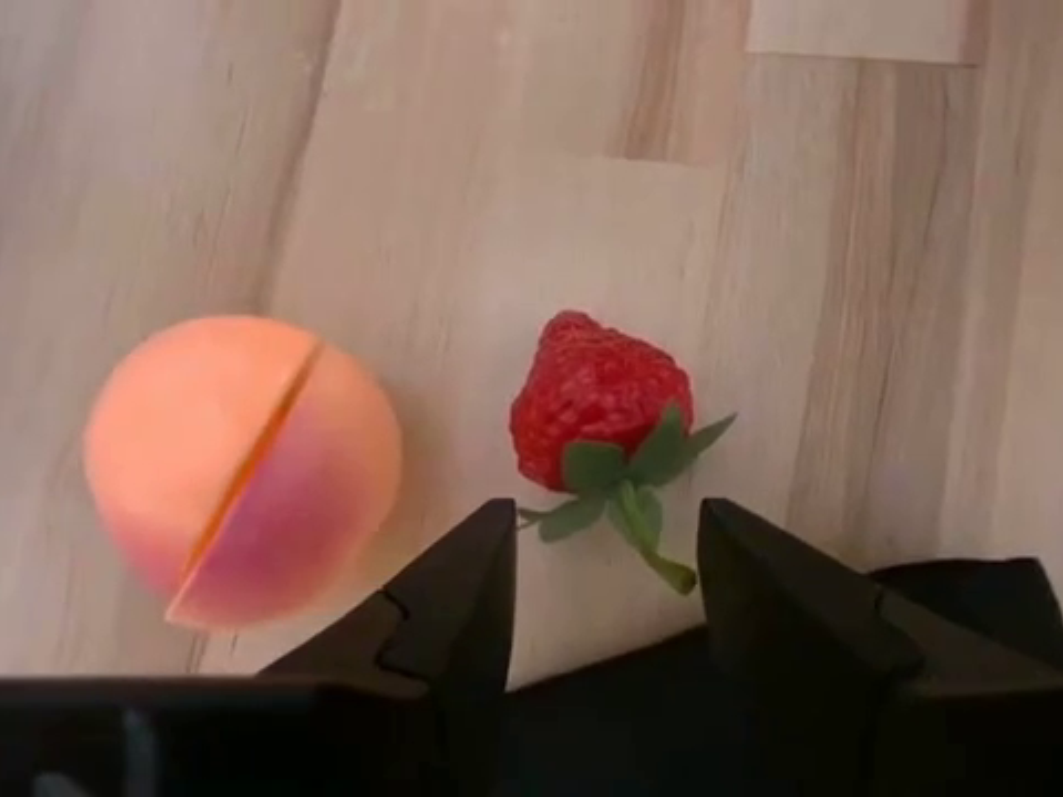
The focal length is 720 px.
(1) A hand sweeping in sideways from the left side of the frame would come level with which one first, the peach-coloured ball or the strawberry at x=603, y=408?
Solution: the peach-coloured ball
(2) If a grasp were aimed at the exact centre of this view, on which side of the peach-coloured ball would the gripper close, left or right?
Solution: right
